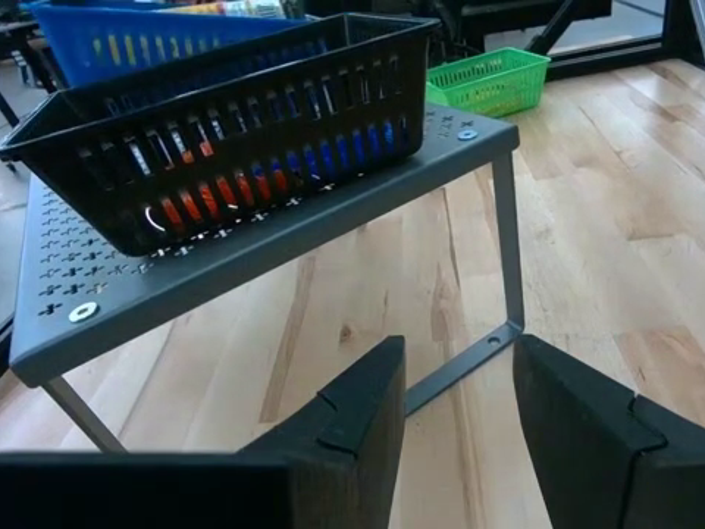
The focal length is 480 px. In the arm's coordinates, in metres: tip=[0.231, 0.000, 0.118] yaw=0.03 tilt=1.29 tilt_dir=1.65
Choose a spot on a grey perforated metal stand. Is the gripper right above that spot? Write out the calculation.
Grey perforated metal stand: at (99, 294)
Spot straight below the gripper: below the picture
Offset right in the picture ≈ -0.126 m
Offset up in the picture ≈ 0.052 m
Picture right, in the arm's axes = (cos(yaw), sin(yaw)) = (cos(0.03), sin(0.03)) = (1.000, 0.030)
Picture up, in the arm's axes = (-sin(yaw), cos(yaw)) = (-0.030, 1.000)
Move = offset right × picture right + offset up × picture up = -0.126 × (1.000, 0.030) + 0.052 × (-0.030, 1.000) = (-0.128, 0.048) m
New position = tip + move = (0.231, 0.000) + (-0.128, 0.048) = (0.103, 0.048) m
Distance to move = √((-0.128)² + 0.048²) = 0.137 m
Lined up (within 0.02 m)? 0.137 ≥ 0.02, so no
